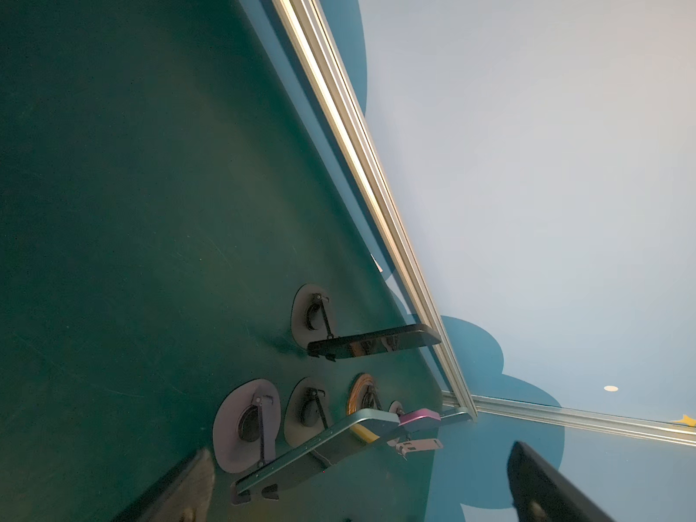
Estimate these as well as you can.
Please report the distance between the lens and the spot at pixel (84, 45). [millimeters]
222 mm.
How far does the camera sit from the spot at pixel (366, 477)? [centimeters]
47 cm.
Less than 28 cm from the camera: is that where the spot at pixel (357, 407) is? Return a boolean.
False
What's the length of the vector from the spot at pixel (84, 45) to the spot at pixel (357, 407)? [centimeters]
46 cm.
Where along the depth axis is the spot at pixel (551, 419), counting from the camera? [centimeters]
72 cm.
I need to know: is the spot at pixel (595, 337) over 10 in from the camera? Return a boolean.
True
